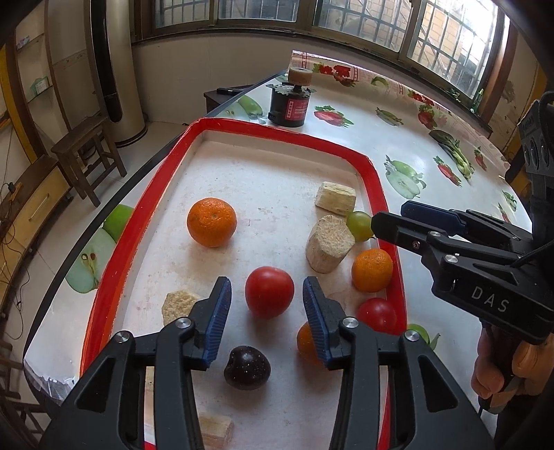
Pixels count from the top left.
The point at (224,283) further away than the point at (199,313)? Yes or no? yes
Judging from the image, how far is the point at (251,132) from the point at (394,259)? Around 194 millimeters, point to point.
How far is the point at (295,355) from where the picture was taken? It's about 124 millimeters away.
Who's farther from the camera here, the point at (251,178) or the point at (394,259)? The point at (251,178) is deeper.
